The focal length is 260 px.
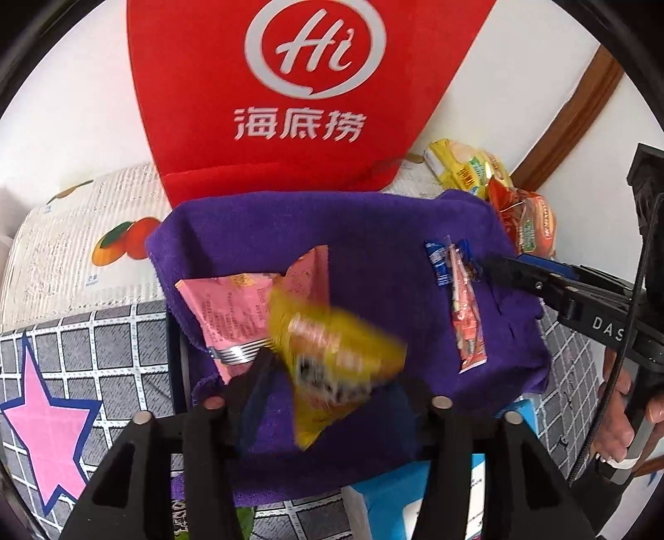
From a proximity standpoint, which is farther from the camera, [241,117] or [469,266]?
[469,266]

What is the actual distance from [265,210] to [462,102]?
34.3 centimetres

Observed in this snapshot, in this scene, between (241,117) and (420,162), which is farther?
(420,162)

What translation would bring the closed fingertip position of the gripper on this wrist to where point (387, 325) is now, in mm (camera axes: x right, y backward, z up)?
(49, -69, 5)

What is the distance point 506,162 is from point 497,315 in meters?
0.428

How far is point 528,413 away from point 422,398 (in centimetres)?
14.3

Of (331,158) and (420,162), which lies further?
(420,162)

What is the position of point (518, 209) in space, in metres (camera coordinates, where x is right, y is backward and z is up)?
(0.243, -0.246, 0.100)

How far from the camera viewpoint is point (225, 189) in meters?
0.192

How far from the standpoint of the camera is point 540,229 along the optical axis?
10.42 inches

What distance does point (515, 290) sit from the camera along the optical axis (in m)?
0.221

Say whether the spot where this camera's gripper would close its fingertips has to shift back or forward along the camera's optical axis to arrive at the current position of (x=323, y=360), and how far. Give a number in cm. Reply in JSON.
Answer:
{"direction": "back", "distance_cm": 2.5}

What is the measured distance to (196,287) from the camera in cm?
12.8

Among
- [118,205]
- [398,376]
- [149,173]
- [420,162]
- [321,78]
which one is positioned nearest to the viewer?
[398,376]

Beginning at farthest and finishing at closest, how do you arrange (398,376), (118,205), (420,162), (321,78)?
(420,162) > (118,205) > (321,78) > (398,376)

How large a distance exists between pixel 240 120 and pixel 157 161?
0.073 m

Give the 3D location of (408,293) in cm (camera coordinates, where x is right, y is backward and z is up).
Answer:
(7.1, -21.6, -0.4)

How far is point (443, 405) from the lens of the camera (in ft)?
0.243

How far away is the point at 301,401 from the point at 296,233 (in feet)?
0.430

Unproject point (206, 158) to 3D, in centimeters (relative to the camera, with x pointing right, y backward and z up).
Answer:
(-9.2, -16.1, 9.8)

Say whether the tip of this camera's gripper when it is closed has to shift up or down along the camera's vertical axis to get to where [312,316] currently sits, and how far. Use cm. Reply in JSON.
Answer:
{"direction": "up", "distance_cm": 2.2}

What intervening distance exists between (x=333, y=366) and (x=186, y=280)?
0.093m

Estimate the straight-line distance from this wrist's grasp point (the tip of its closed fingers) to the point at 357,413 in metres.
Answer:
0.067

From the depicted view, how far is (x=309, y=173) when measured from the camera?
20.2 centimetres

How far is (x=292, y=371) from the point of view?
0.375 ft

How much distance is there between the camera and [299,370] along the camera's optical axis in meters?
0.110

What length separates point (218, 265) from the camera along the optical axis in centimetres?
18.2
